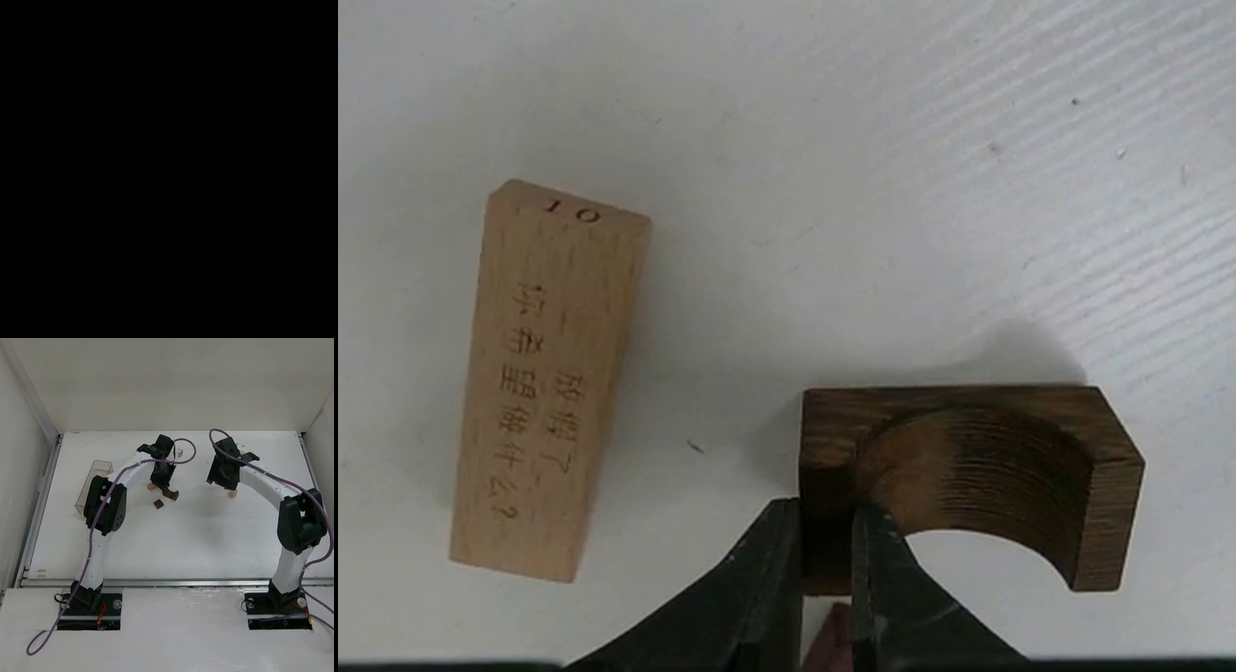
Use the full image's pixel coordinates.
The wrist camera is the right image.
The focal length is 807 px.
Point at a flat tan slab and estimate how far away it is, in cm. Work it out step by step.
Pixel: (548, 407)
Endpoints: (467, 368), (614, 397)
Span in pixels = √((614 − 467)² + (397 − 368)²) = 150 px
True span ≈ 2.5 cm
Distance = focal length × true span / span in pixels = 807 × 2.5 / 150 = 13.4 cm
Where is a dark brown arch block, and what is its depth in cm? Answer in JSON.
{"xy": [986, 486], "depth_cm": 16.0}
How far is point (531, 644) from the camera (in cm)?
18.8
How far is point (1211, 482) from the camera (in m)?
0.18
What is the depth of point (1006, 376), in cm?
16.3
